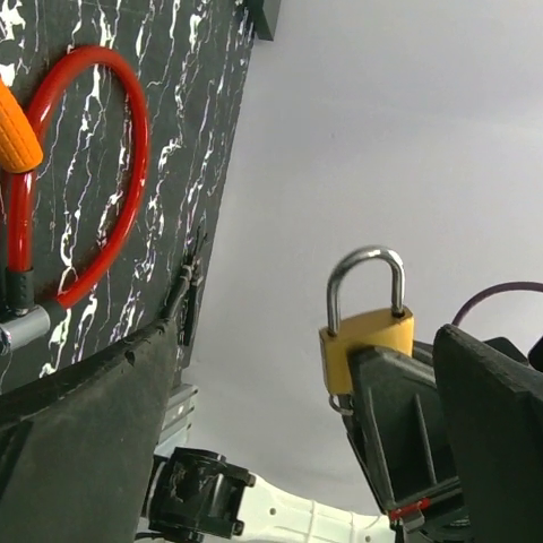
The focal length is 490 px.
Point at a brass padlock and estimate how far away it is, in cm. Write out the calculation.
Position in the image: (384, 327)
Opposite edges: (319, 333), (413, 321)
Apparent span = √((413 - 319)² + (333 - 321)²) = 95 px
True span ≈ 3.6 cm
Depth = focal length · true span / apparent span = 490 · 3.6 / 95 = 18.6 cm
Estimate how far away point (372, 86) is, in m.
0.80
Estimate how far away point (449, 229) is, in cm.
77.3
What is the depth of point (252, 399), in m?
0.78
